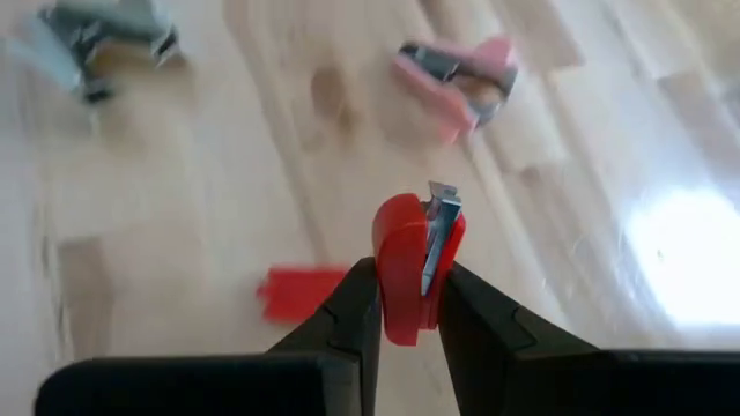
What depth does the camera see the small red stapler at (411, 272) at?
88 mm
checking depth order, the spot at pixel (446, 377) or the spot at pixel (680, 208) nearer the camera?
the spot at pixel (446, 377)
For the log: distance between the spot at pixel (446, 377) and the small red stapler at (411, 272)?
76 mm
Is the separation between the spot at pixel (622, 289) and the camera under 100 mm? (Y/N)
N
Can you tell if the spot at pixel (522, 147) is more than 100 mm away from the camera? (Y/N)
Y
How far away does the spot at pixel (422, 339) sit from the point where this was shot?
145 mm
